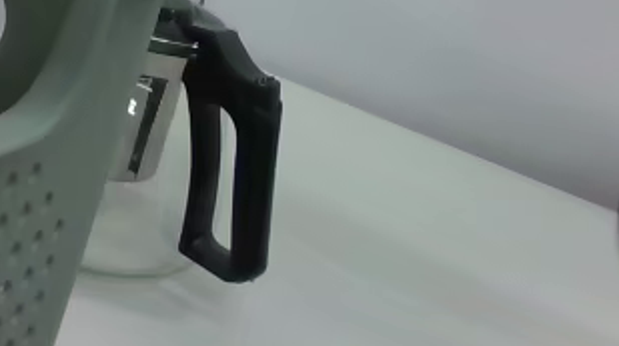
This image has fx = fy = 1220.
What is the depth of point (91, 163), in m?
0.301
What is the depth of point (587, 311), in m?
0.678
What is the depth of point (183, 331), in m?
0.523
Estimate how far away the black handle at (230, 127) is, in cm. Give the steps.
Physical span ≈ 11.0 cm
Endpoints: (229, 281), (231, 31)
Span in pixels = sqrt((231 - 229)^2 + (281 - 31)^2) = 250 px
Distance = focal length * physical span / span in pixels = 1220 * 11.0 / 250 = 53.7 cm
